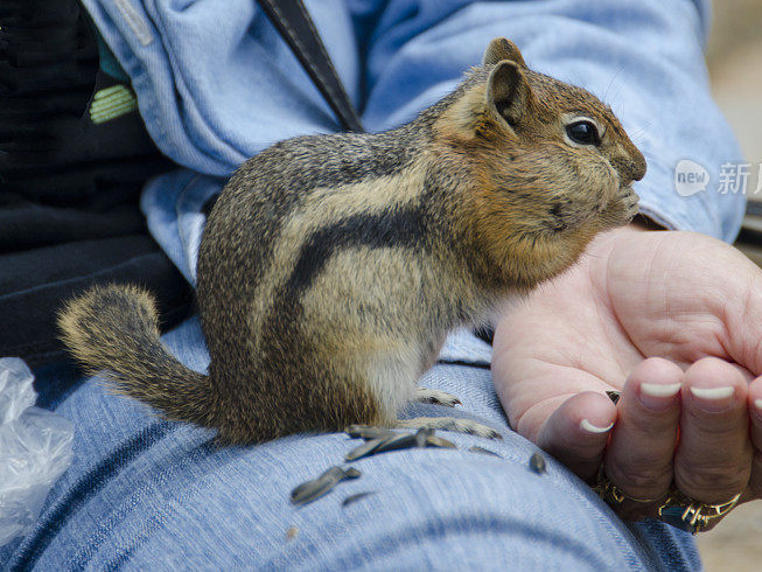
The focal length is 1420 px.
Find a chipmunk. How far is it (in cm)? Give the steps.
Position in the image: (371, 258)
Edge pixels: (119, 389), (619, 123)
Span in the image = sqrt((619 - 119)**2 + (389 - 123)**2) = 566 px
Real span ~ 13.4 cm
Distance from the camera = focal length * real span / span in the image = 1420 * 13.4 / 566 = 33.6 cm
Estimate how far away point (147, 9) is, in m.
0.38
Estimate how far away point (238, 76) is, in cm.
41.8
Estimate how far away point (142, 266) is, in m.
0.40
